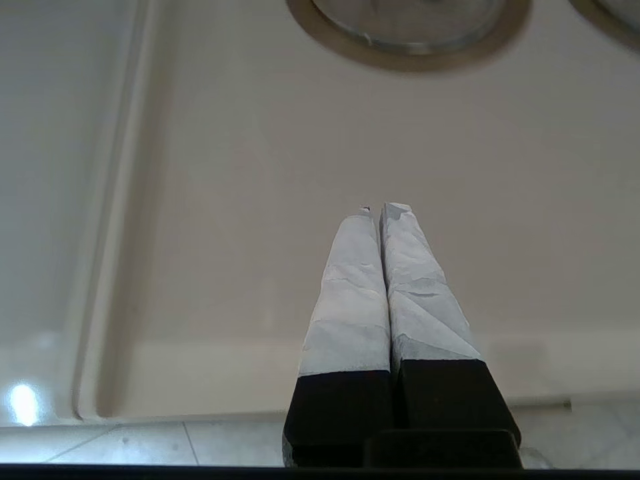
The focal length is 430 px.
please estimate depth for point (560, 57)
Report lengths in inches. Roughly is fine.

19 in

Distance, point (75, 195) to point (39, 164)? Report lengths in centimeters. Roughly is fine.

5 cm

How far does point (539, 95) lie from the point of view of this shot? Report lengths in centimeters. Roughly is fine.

46 cm

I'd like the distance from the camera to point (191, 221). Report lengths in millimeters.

412 mm

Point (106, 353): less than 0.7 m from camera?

yes

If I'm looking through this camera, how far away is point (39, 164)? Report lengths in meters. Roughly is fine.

0.43 m

